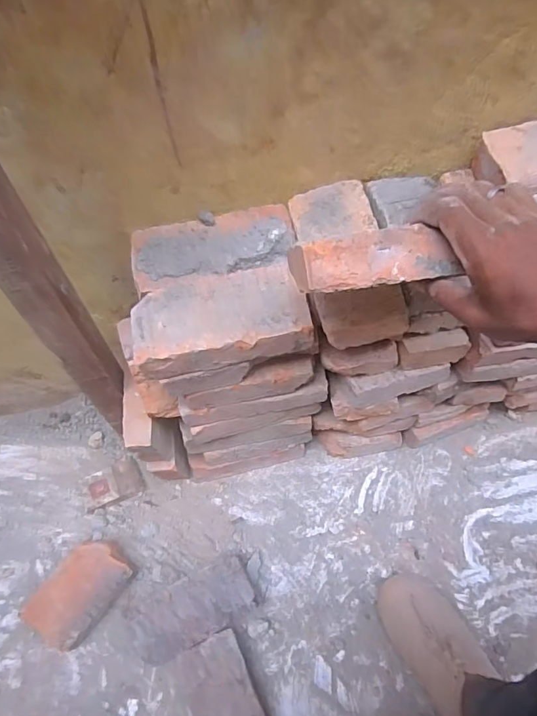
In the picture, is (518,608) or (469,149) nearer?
(469,149)

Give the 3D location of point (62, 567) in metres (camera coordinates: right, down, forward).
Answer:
(-0.293, 0.302, 0.669)

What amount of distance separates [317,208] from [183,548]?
519 mm

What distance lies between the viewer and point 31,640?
2.206 ft

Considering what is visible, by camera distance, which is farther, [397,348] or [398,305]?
[397,348]

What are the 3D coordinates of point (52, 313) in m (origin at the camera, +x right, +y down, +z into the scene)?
(-0.218, -0.042, 0.504)

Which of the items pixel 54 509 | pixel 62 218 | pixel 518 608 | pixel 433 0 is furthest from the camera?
pixel 54 509

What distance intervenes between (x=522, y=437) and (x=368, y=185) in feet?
1.631

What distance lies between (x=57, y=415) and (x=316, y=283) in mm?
665

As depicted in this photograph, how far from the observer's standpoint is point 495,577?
0.697 meters

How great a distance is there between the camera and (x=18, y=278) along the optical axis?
465 mm

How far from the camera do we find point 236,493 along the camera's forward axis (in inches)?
30.26

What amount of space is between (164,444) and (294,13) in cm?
51.2

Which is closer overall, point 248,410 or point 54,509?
point 248,410

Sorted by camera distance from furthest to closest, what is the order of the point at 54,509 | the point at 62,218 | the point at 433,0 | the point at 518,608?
the point at 54,509
the point at 518,608
the point at 62,218
the point at 433,0

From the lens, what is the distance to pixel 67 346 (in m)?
0.552

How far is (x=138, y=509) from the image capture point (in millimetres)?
760

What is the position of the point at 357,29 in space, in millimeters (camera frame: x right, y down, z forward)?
(81, -291, 468)

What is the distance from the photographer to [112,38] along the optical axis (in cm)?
44.1

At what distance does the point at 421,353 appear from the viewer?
575mm

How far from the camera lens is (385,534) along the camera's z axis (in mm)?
726

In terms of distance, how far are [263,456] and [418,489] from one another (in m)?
0.259

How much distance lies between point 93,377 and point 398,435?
46.2cm
